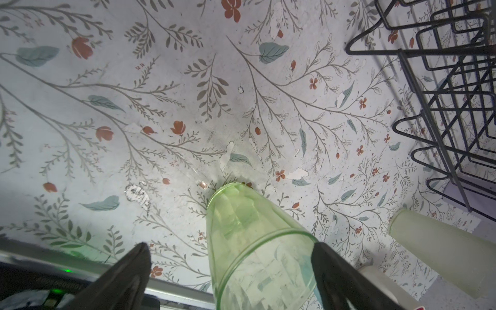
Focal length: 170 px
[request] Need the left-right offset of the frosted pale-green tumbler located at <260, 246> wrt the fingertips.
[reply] 0.7 inches right
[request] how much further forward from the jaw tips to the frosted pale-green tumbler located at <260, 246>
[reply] 0.4 inches
